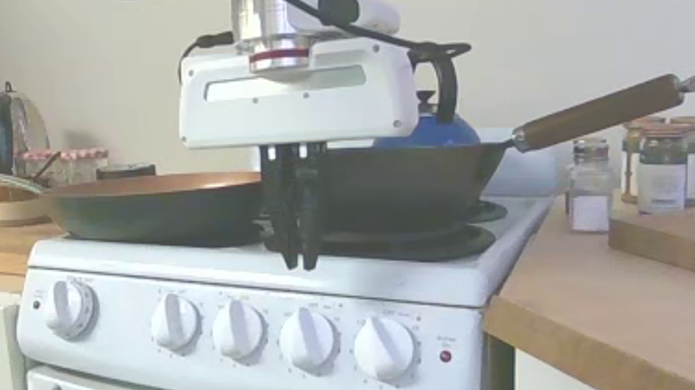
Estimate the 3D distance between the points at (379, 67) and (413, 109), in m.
0.04
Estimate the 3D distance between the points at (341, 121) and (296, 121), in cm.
3.7
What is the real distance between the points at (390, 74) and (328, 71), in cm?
5.3
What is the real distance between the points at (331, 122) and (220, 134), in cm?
10.0
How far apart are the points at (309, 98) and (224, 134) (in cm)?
8.1
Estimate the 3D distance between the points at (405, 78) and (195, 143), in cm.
18.6
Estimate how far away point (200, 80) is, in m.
0.61
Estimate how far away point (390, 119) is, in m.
0.53
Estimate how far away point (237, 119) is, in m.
0.59
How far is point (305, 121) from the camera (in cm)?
55.9
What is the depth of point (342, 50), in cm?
53.7
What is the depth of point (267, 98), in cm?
57.6
